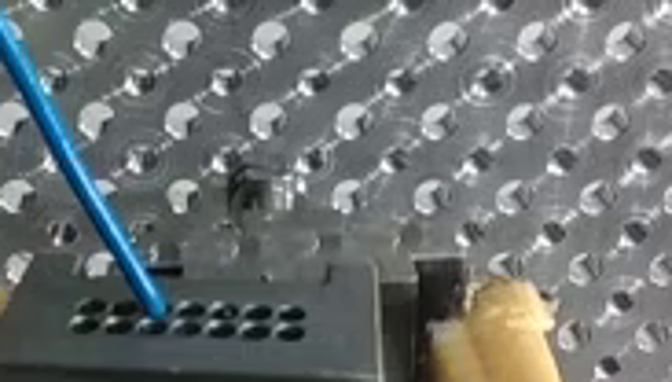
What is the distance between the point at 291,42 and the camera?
0.25 meters

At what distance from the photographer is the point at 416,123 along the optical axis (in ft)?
0.86

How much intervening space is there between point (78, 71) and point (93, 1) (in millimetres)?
17

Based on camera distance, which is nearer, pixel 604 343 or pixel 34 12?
pixel 34 12

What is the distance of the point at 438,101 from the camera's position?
0.26 meters

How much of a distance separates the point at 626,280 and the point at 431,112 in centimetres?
7.1

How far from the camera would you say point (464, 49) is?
0.26 metres

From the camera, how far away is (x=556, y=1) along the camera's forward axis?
0.25m

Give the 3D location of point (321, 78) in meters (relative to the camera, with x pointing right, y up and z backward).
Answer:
(-0.003, 0.026, -0.256)

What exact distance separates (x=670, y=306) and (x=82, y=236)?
15.2 cm

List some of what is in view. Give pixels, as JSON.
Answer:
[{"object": "black connector", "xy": [185, 350]}]

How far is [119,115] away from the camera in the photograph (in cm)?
25.4

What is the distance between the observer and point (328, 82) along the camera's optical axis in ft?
0.84

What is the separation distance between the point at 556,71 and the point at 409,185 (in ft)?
0.14

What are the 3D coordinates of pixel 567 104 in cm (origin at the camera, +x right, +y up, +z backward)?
(5.4, 2.0, -26.6)

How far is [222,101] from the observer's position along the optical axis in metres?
0.26
